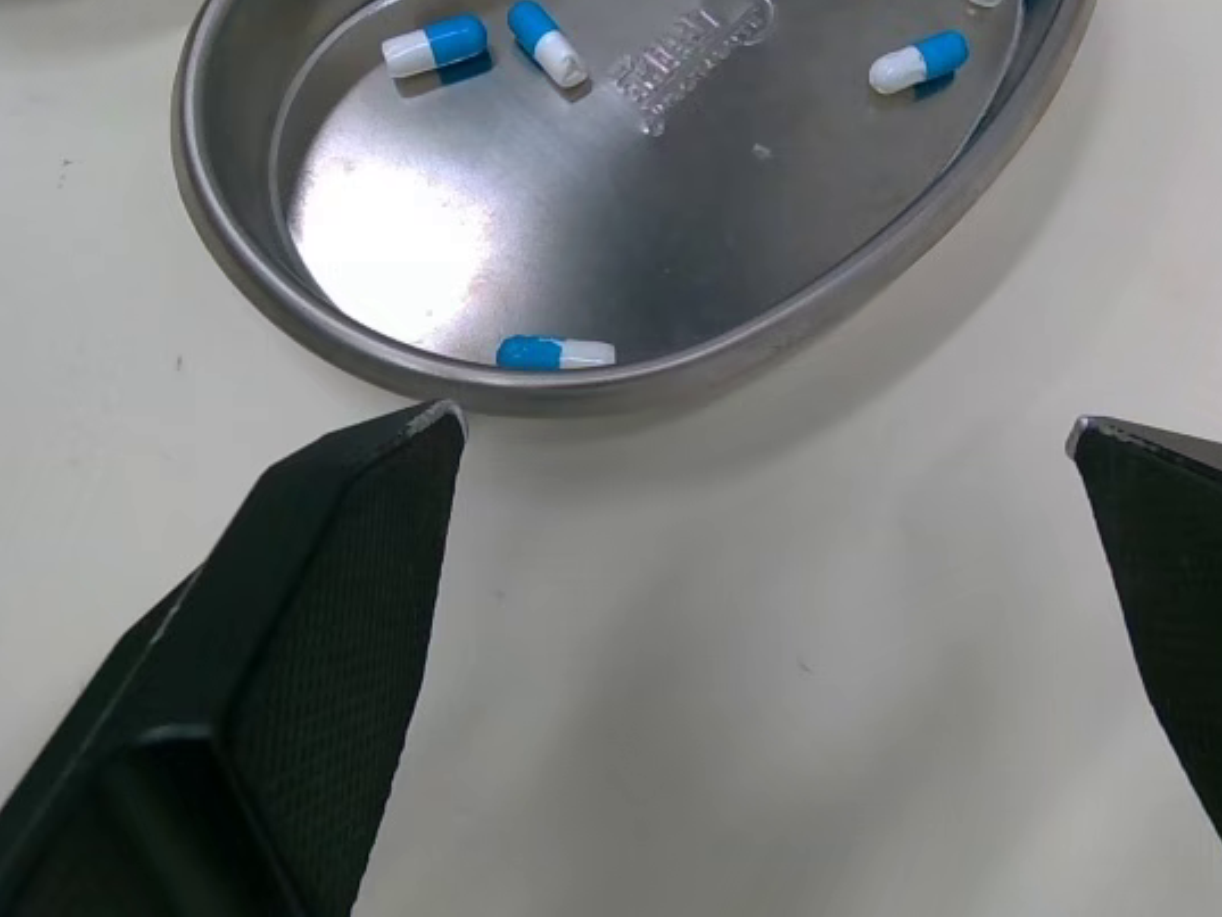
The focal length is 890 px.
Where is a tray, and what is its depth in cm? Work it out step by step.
Position in the image: (410, 224)
Edge pixels: (176, 118), (1038, 118)
Size in the image = 1038 − 176 = 862 px
True size ≈ 13.6 cm
Depth = focal length × true size ÷ size in the image = 890 × 13.6 ÷ 862 = 14.0 cm
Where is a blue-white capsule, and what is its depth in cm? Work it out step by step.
Position in the image: (456, 39)
Edge pixels: (385, 60), (486, 31)
Size in the image = √((486 − 385)² + (60 − 31)²) = 105 px
True size ≈ 1.9 cm
Depth = focal length × true size ÷ size in the image = 890 × 1.9 ÷ 105 = 16.1 cm
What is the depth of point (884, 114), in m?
0.171
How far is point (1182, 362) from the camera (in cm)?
16.0
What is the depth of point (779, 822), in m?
0.129
